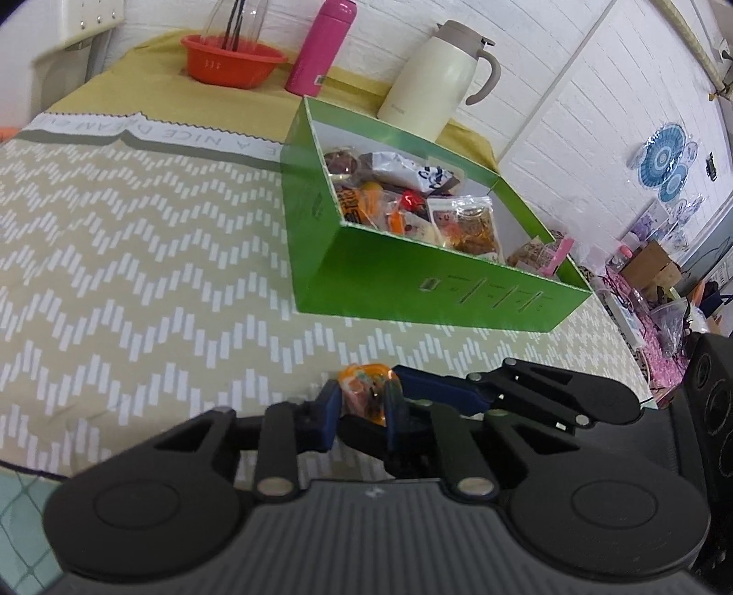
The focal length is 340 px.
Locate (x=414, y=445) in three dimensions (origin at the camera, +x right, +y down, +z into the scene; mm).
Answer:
(11, 42, 95)

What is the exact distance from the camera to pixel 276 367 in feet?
0.56

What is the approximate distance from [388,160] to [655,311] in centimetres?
142.9

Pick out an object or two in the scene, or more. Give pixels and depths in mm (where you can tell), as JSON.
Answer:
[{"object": "cream thermos jug", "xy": [434, 78], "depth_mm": 511}, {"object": "small orange jelly cup", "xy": [366, 394], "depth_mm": 150}, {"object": "green box", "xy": [412, 284], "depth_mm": 206}, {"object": "glass carafe", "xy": [250, 27]}]

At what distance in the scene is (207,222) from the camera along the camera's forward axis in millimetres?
211

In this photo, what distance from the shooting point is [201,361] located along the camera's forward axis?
0.496 feet

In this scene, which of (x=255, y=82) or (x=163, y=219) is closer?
(x=163, y=219)

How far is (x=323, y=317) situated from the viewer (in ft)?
0.68

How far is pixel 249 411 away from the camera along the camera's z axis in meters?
0.15

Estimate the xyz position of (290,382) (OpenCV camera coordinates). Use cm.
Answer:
(-4.5, 4.0, 16.9)

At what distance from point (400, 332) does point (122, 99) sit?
1.358 ft

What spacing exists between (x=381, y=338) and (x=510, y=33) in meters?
0.75

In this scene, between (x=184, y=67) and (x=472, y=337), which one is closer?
(x=472, y=337)

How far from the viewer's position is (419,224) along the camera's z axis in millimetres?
260

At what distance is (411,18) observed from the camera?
0.49m

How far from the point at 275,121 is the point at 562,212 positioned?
39.14 inches

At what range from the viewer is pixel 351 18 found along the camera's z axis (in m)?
0.42

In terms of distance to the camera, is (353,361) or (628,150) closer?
(353,361)
